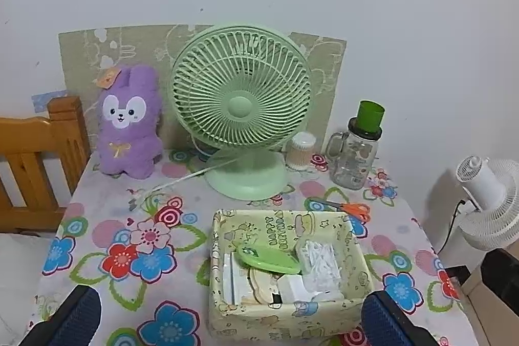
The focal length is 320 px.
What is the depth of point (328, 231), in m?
0.47
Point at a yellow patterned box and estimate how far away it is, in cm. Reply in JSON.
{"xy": [280, 229], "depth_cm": 46.1}
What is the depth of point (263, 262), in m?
0.41
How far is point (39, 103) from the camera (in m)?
0.61
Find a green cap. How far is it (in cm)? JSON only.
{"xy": [368, 118], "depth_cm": 55.6}
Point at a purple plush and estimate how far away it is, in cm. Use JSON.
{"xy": [129, 144], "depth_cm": 59.2}
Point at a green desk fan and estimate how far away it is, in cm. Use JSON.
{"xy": [240, 81], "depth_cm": 41.0}
